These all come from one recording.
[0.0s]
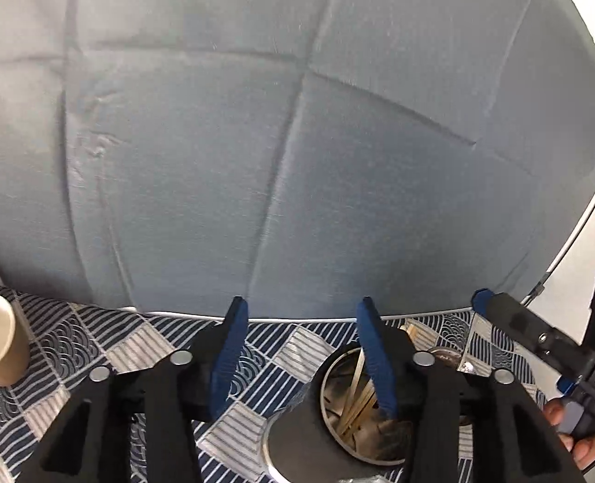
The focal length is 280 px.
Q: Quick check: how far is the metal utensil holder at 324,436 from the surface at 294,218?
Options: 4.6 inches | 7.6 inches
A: 7.6 inches
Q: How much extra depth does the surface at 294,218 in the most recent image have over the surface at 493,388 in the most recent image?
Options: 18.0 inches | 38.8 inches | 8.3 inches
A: 8.3 inches
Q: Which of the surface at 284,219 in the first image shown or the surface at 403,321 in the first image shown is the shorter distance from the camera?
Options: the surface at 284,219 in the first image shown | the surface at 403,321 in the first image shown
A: the surface at 284,219 in the first image shown
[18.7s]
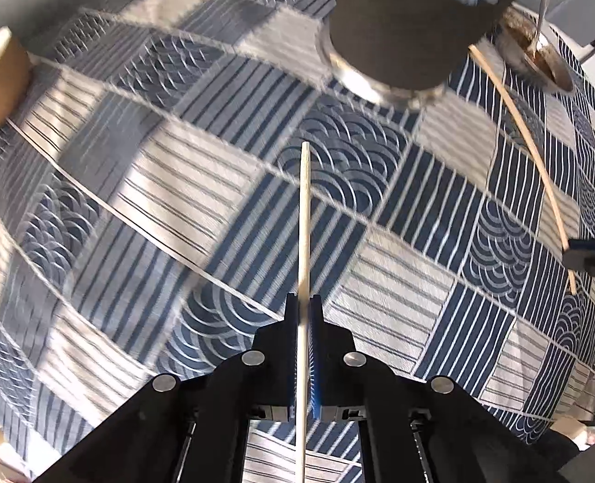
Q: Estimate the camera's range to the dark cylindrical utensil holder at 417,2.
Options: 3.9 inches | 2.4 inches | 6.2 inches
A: 3.9 inches
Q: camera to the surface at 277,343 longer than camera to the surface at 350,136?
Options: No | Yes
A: No
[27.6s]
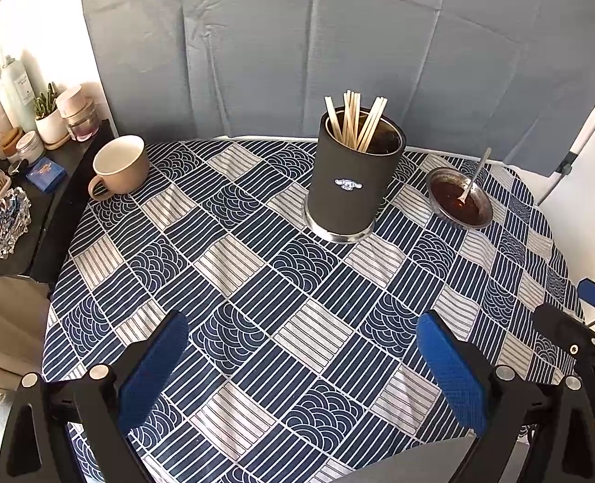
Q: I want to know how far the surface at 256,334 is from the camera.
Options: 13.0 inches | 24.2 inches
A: 13.0 inches
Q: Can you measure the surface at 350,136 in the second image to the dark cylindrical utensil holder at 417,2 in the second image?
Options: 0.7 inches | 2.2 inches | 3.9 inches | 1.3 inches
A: 3.9 inches
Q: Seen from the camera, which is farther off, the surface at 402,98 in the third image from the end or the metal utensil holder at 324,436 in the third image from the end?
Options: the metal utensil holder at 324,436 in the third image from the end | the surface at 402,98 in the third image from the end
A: the surface at 402,98 in the third image from the end
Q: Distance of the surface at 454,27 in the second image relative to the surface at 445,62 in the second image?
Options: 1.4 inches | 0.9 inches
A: 1.4 inches
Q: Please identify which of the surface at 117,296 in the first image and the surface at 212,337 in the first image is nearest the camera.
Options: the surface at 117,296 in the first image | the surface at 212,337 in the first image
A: the surface at 212,337 in the first image
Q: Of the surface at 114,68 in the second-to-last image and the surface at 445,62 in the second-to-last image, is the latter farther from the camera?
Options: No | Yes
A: No
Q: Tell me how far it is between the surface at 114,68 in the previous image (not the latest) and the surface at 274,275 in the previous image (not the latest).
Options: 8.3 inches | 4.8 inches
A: 8.3 inches
